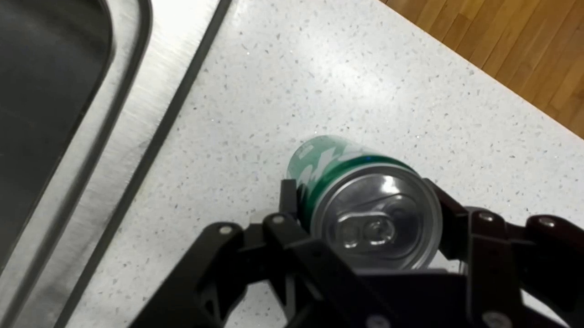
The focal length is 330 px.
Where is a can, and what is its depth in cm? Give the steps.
Pixel: (370, 206)
Opposite edges: (297, 182), (439, 240)
Size in pixels = √((439 − 297)² + (240 − 182)²) = 153 px
True size ≈ 6.9 cm
Distance from the camera = focal length × true size / size in pixels = 330 × 6.9 / 153 = 14.9 cm
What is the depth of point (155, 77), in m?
0.21
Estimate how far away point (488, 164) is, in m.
0.25
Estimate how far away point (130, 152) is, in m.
0.21
